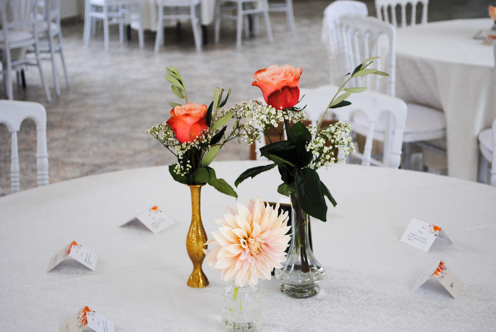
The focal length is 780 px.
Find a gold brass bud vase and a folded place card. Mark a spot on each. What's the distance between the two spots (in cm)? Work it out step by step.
Gold brass bud vase: pixel (196, 241), depth ~ 115.5 cm
Folded place card: pixel (422, 235), depth ~ 131.4 cm
Offset across the image ~ 37.4 cm
Depth offset = 131.4 - 115.5 = 15.9 cm
Distance = sqrt(offset across the image**2 + depth offset**2) = sqrt(37.4**2 + 15.9**2) = 40.6 cm
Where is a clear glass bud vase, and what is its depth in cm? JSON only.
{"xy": [299, 258], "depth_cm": 113.6}
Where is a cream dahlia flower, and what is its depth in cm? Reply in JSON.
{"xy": [249, 242], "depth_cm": 101.7}
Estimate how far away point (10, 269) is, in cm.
124.7
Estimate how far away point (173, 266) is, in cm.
125.9
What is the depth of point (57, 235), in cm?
135.8
